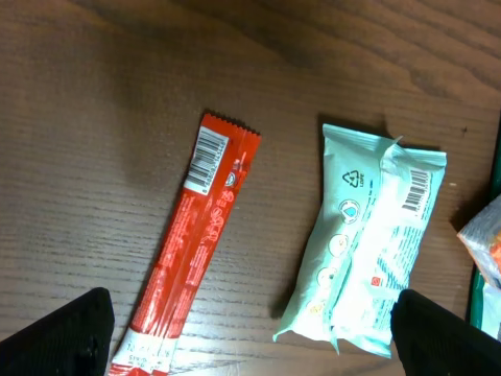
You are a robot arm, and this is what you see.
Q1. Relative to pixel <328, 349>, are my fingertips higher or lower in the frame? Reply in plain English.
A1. In the frame, the fingertips appear higher than pixel <328, 349>.

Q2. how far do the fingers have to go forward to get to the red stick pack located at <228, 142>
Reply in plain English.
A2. Counting only the direction the gripper points, the red stick pack located at <228, 142> is ahead of the jaw tips by 10.1 centimetres.

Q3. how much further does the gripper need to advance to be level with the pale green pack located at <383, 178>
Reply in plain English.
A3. The remaining forward travel before the fingers are even with the pale green pack located at <383, 178> is 9.6 centimetres.

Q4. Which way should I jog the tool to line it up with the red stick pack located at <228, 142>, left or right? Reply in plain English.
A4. The side of the gripper that the red stick pack located at <228, 142> is on is the left.

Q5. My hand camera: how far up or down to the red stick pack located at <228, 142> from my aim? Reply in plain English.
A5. The vertical component of the red stick pack located at <228, 142>'s offset from the gripper axis, in the wrist image, is 1.5 centimetres up.

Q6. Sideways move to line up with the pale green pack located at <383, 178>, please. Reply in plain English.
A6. Taken left-right from the claw, the pale green pack located at <383, 178> is located 7.3 centimetres right.

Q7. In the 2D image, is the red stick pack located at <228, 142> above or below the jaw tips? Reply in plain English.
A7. The red stick pack located at <228, 142> appears above the jaw tips in the 2D image.

